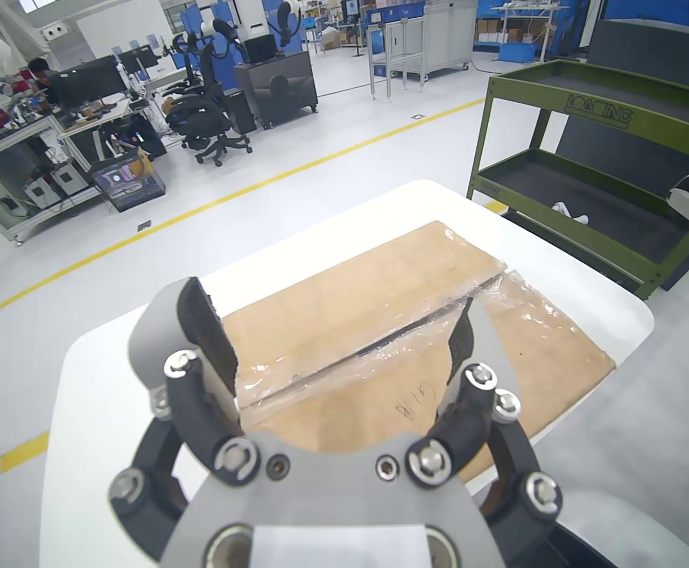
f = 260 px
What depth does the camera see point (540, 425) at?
18.0 centimetres
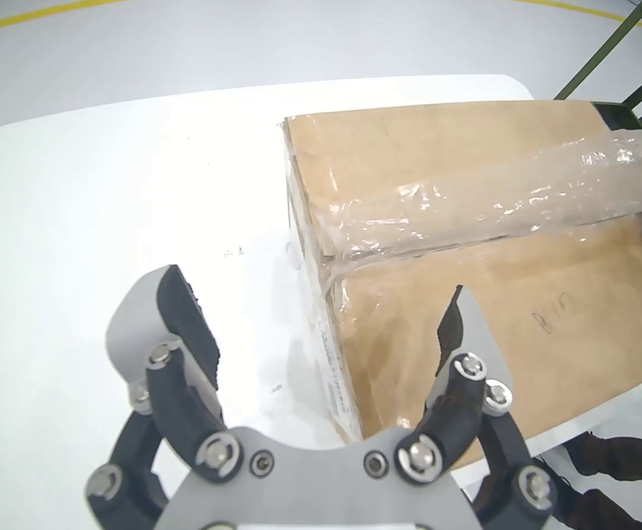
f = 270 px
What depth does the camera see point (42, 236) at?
31.4 centimetres
